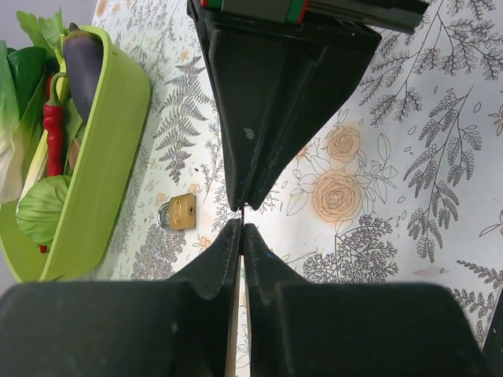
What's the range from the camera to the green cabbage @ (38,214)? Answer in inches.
The green cabbage @ (38,214) sits about 14.8 in away.

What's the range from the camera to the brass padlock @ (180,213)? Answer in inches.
That's 12.9 in.

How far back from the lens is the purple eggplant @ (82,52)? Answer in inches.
Depth: 14.8 in.

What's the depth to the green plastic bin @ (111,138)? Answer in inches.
The green plastic bin @ (111,138) sits about 14.8 in away.

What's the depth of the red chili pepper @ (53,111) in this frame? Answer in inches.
The red chili pepper @ (53,111) sits about 16.4 in away.

